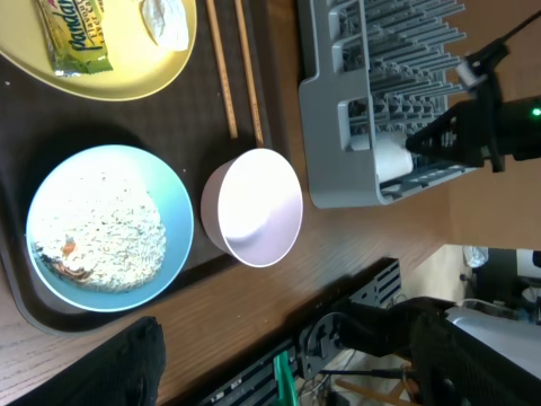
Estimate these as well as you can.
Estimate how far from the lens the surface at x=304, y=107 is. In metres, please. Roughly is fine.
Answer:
0.48 m
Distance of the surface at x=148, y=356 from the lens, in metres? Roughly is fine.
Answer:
0.09 m
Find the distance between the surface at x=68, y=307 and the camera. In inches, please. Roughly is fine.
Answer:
11 in
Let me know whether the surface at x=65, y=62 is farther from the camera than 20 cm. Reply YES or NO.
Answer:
YES
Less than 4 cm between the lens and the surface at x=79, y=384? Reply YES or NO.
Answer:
NO
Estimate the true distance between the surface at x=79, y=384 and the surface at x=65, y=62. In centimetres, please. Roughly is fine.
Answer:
28 cm
